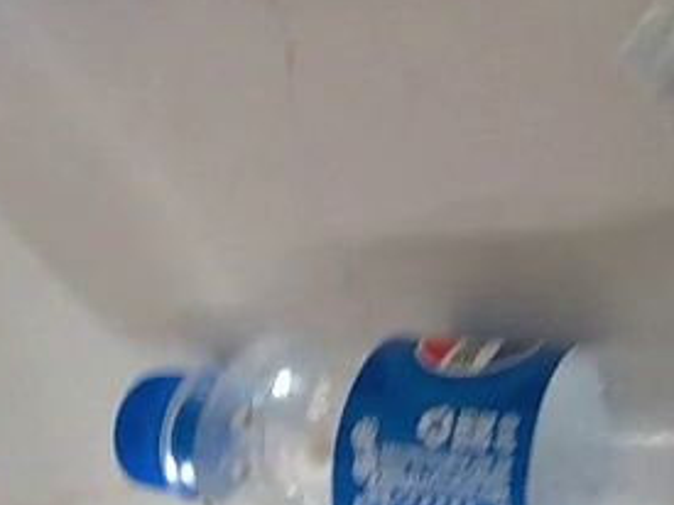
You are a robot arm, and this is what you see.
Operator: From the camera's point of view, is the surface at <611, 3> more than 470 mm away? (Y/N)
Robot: N
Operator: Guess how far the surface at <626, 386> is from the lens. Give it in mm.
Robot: 194 mm
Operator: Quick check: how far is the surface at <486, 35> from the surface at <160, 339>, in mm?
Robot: 123 mm
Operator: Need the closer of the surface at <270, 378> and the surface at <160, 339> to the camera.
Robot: The surface at <270, 378>
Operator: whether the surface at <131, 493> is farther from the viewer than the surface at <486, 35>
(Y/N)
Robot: Y
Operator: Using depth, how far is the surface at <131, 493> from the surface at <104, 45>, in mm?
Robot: 128 mm
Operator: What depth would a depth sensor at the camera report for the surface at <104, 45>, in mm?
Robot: 260 mm
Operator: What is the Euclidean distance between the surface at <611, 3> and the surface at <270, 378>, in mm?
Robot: 112 mm
